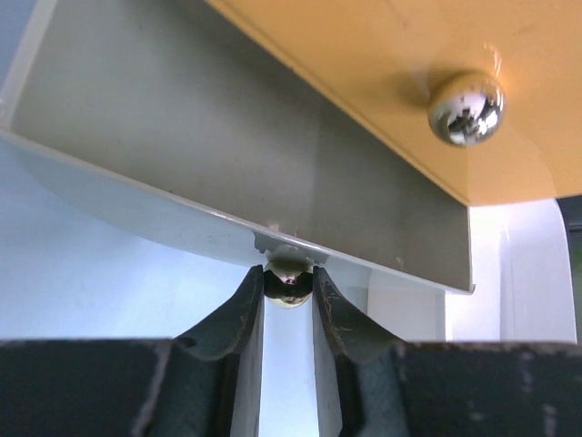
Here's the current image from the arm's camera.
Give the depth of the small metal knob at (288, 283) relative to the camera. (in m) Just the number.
0.133
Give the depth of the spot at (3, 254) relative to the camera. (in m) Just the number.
0.132
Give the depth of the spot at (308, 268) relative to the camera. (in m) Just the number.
0.138
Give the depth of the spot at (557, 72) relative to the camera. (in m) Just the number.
0.105
